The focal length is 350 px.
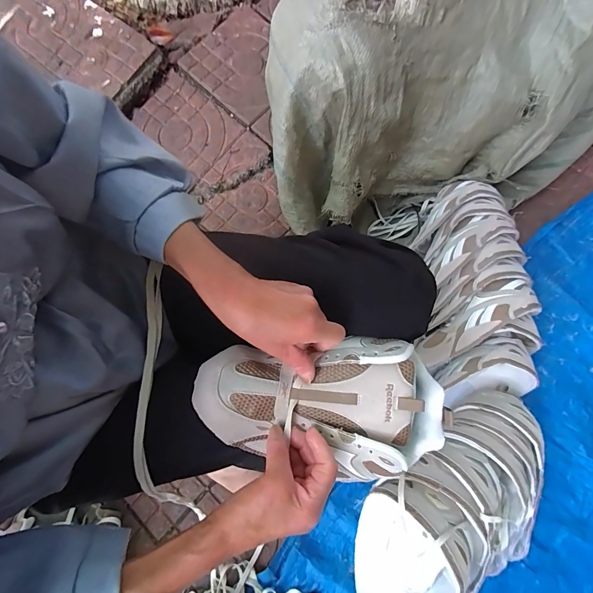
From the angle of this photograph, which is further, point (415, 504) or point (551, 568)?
point (551, 568)

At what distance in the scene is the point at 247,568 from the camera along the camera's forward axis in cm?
59.5

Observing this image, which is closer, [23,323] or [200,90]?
[23,323]

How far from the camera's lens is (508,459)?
1.722 feet

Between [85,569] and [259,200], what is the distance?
28.23 inches

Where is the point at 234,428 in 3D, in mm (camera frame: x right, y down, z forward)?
(-59, 125, 329)

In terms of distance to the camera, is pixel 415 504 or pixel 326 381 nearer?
pixel 326 381

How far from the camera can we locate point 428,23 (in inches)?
21.77

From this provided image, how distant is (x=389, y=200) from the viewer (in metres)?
0.768

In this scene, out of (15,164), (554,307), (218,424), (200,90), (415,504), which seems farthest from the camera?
(200,90)

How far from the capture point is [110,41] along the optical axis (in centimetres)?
86.8

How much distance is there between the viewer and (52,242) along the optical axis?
0.267m

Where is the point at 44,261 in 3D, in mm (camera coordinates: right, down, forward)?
(-193, -27, 266)

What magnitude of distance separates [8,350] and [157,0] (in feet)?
3.423

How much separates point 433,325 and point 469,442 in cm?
19.9

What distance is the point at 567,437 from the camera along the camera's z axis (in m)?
0.653

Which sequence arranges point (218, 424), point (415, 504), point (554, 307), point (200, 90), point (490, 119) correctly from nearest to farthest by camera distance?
point (218, 424) < point (415, 504) < point (490, 119) < point (554, 307) < point (200, 90)

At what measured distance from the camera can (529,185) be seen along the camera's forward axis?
758mm

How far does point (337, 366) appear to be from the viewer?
1.089 ft

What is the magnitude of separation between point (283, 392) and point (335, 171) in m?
0.444

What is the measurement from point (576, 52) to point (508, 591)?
0.910 meters

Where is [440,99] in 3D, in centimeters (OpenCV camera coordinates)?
(26.3, -36.0, 63.5)

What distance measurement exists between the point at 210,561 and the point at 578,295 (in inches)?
32.72
